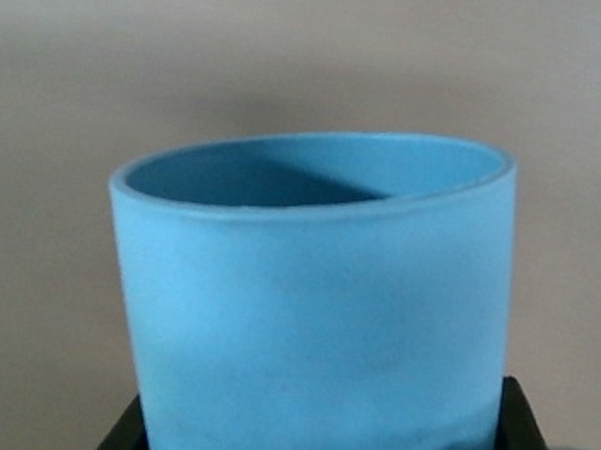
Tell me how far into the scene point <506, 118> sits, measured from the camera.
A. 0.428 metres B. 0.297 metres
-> B.
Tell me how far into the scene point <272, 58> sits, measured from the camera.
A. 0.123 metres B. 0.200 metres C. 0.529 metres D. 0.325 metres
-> D.
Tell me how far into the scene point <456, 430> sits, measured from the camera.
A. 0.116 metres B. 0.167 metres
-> A.
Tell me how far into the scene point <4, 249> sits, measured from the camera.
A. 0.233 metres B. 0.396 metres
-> B.
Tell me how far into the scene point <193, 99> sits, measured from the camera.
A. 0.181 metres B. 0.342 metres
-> B.
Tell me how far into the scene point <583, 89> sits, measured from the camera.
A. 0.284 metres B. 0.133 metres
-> A.
